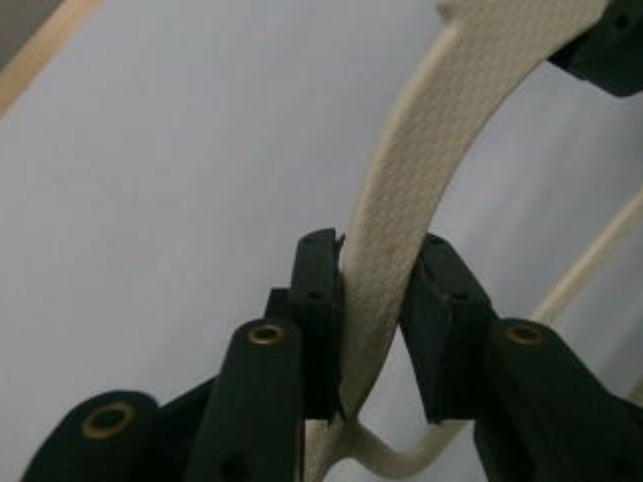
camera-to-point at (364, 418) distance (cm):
15.6
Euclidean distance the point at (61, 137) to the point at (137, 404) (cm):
28.1
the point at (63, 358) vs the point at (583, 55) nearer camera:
point at (583, 55)
